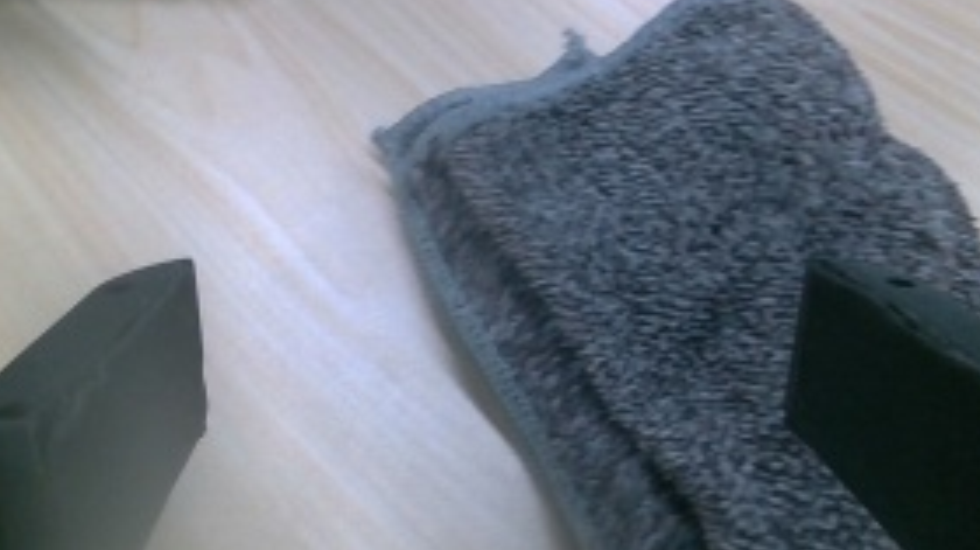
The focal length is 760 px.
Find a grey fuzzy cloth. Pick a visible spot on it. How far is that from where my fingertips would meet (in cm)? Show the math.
Where the fingertips would meet: at (490, 295), depth ≈ 11.2 cm
Grey fuzzy cloth: at (628, 190), depth ≈ 16.8 cm
Forward = object depth - fingertip depth = 16.8 - 11.2 = 5.6 cm
Right of the fingertips ≈ 3.5 cm
Down from the fingertips ≈ -2.0 cm
Distance = sqrt(forward^2 + right^2 + down^2) = sqrt(5.6^2 + 3.5^2 + (-2.0)^2) = 6.9 cm
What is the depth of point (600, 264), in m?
0.159
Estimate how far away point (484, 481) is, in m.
0.166
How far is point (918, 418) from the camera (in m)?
0.076
